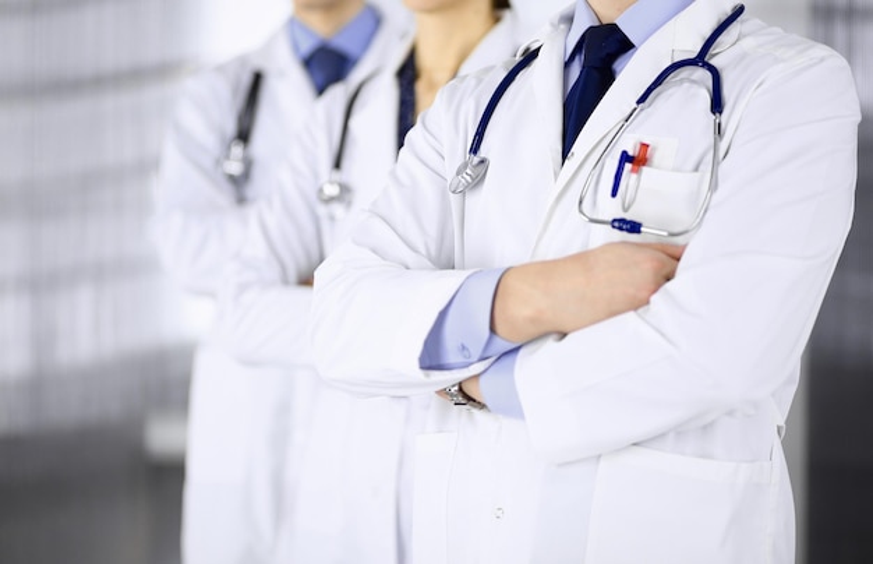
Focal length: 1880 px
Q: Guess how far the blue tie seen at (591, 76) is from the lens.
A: About 5.8 ft
